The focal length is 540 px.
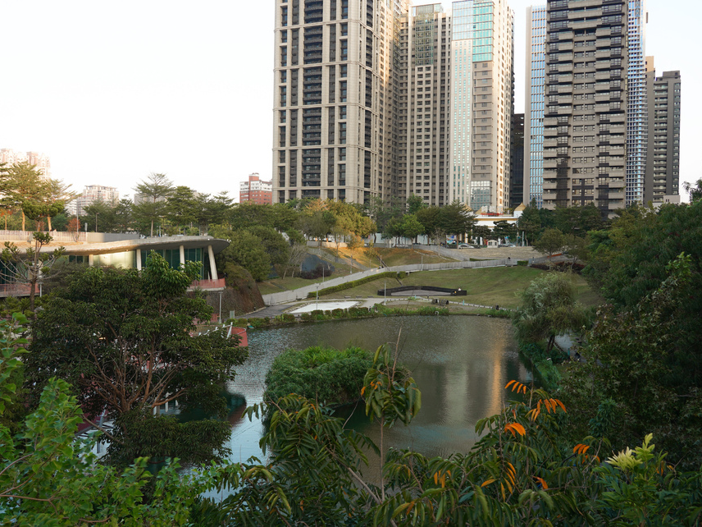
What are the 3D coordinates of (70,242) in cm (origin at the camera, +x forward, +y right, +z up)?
(4257, -2201, 164)

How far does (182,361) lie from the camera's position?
605 inches

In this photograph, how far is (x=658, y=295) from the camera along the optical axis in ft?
35.1

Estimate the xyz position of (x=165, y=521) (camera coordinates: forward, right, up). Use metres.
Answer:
(6.42, -2.20, -3.06)

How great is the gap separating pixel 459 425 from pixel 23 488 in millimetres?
19178

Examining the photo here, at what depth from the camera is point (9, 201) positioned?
153 feet

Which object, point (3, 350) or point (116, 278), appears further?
point (116, 278)

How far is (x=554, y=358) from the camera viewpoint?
33399mm

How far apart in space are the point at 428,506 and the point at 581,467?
119 inches

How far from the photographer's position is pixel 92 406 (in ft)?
52.0

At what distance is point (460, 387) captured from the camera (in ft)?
92.4

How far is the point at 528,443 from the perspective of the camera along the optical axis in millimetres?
6302

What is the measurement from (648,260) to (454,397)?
1062cm

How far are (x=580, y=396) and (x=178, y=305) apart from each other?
10.5 m

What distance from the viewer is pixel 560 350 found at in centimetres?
3552

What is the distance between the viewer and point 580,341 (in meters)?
26.2

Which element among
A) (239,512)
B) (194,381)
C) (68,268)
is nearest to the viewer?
(239,512)

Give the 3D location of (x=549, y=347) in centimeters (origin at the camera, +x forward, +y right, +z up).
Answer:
(3493, 1281, -544)

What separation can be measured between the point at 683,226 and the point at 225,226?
2365 inches

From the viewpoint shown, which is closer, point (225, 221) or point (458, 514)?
point (458, 514)

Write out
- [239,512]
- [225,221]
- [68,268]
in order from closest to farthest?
[239,512], [68,268], [225,221]

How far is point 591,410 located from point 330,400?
15.0 metres
